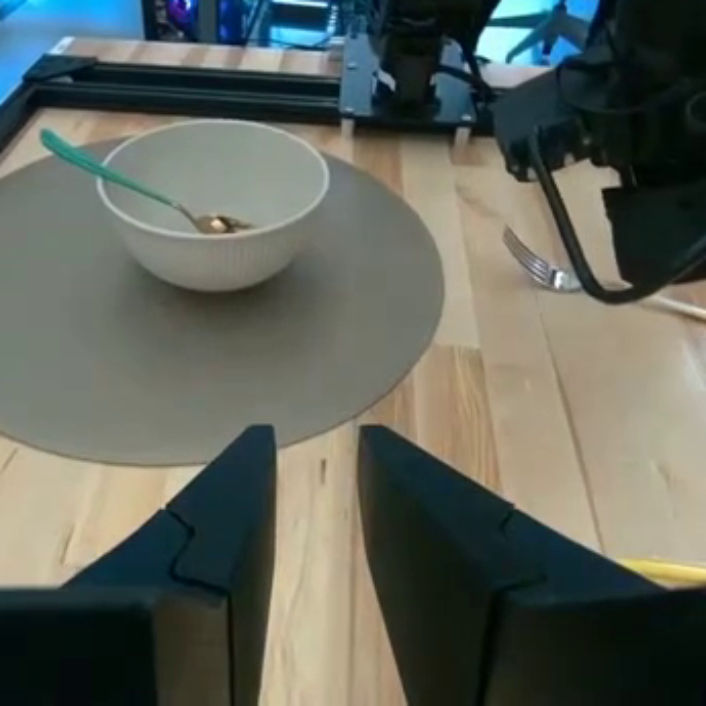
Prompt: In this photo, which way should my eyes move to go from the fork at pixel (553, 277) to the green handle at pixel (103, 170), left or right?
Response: left

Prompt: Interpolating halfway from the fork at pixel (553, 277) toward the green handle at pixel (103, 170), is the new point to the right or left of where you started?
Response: left

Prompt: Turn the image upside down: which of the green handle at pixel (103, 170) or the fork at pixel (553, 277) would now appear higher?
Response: the fork

